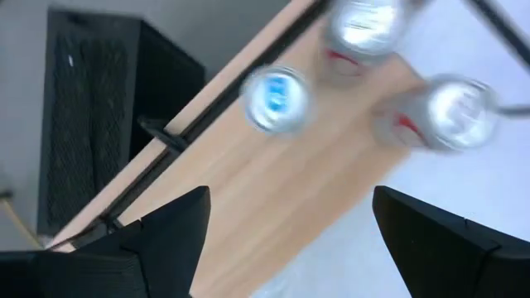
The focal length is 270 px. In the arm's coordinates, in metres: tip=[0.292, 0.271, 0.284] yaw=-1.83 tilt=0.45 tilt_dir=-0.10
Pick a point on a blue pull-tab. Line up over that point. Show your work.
Blue pull-tab: pixel (277, 82)
Going straight down, the gripper lands at: (290, 184)
Error right in the picture: about -0.010 m
Error up in the picture: about 0.078 m
Picture right, in the arm's axes = (cos(yaw), sin(yaw)) = (cos(-1.83), sin(-1.83)) = (-0.256, -0.967)
Picture up, in the arm's axes = (-sin(yaw), cos(yaw)) = (0.967, -0.256)
Move = error right * picture right + error up * picture up = -0.010 * (-0.256, -0.967) + 0.078 * (0.967, -0.256) = (0.078, -0.010) m
Goal = tip + move = (0.292, 0.271) + (0.078, -0.010) = (0.370, 0.261) m
Distance to move = sqrt(0.078^2 + (-0.010)^2) = 0.079 m
Already lined up (within 0.02 m)? 0.079 >= 0.02, so no
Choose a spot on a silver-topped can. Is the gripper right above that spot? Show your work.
Silver-topped can: pixel (367, 23)
Going straight down, the gripper lands at: (290, 184)
Error right in the picture: about 0.057 m
Error up in the picture: about 0.123 m
Picture right, in the arm's axes = (cos(yaw), sin(yaw)) = (cos(-1.83), sin(-1.83)) = (-0.256, -0.967)
Picture up, in the arm's axes = (-sin(yaw), cos(yaw)) = (0.967, -0.256)
Move = error right * picture right + error up * picture up = 0.057 * (-0.256, -0.967) + 0.123 * (0.967, -0.256) = (0.104, -0.087) m
Goal = tip + move = (0.292, 0.271) + (0.104, -0.087) = (0.396, 0.184) m
Distance to move = sqrt(0.104^2 + (-0.087)^2) = 0.136 m
Lined up (within 0.02 m)? 0.136 >= 0.02, so no
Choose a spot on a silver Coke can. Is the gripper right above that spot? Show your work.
Silver Coke can: pixel (439, 118)
Going straight down, the gripper lands at: (290, 184)
Error right in the picture: about 0.113 m
Error up in the picture: about 0.052 m
Picture right, in the arm's axes = (cos(yaw), sin(yaw)) = (cos(-1.83), sin(-1.83)) = (-0.256, -0.967)
Picture up, in the arm's axes = (-sin(yaw), cos(yaw)) = (0.967, -0.256)
Move = error right * picture right + error up * picture up = 0.113 * (-0.256, -0.967) + 0.052 * (0.967, -0.256) = (0.021, -0.123) m
Goal = tip + move = (0.292, 0.271) + (0.021, -0.123) = (0.313, 0.148) m
Distance to move = sqrt(0.021^2 + (-0.123)^2) = 0.125 m
Lined up (within 0.02 m)? 0.125 >= 0.02, so no
